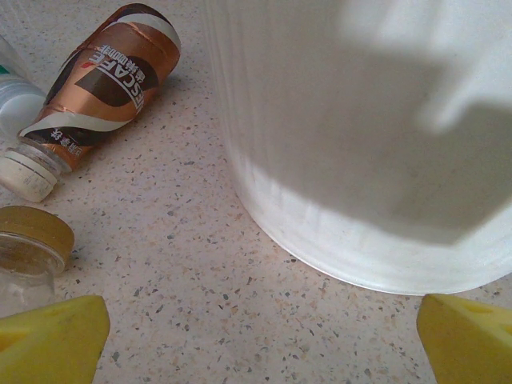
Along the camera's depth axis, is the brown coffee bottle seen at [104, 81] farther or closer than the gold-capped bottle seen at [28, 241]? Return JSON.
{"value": "farther"}

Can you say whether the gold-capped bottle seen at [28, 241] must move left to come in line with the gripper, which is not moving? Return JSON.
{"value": false}

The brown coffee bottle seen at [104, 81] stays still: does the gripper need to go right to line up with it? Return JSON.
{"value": false}

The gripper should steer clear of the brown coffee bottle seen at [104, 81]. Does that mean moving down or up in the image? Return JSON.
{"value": "down"}

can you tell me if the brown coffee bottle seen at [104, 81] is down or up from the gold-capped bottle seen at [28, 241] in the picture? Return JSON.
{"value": "up"}

